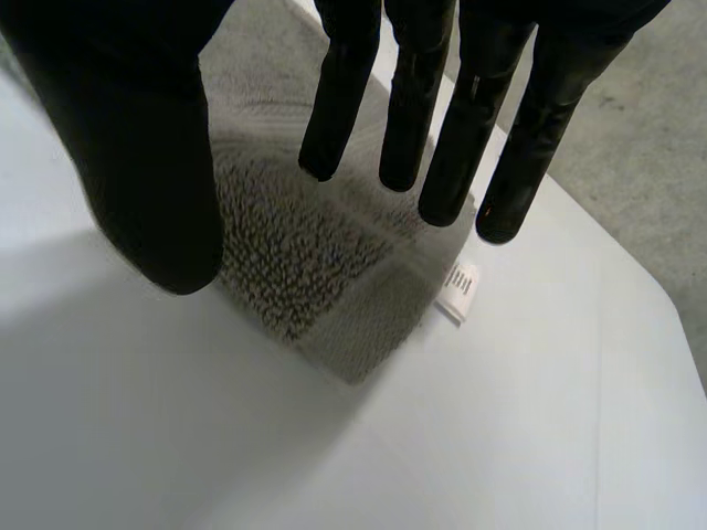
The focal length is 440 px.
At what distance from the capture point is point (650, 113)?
0.509 meters

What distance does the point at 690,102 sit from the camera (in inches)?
19.21

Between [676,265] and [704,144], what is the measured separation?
0.150m

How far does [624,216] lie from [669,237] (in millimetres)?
57

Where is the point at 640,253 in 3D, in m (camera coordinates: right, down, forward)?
(0.379, -0.010, 0.563)

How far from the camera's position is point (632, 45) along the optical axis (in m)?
0.495

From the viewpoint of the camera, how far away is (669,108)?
1.636ft

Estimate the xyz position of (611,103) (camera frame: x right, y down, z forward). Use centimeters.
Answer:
(31.7, -19.2, 52.3)

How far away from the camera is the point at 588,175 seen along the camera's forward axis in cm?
56.1

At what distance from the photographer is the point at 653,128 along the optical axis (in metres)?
0.512

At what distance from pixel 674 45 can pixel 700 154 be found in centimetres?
12.6

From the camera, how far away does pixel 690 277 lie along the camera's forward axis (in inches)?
21.46

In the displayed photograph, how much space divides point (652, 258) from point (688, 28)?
0.267 metres

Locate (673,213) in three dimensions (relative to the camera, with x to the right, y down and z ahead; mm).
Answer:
(399, -59, 531)

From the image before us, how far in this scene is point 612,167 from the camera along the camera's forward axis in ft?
1.789

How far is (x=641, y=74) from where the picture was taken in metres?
0.501
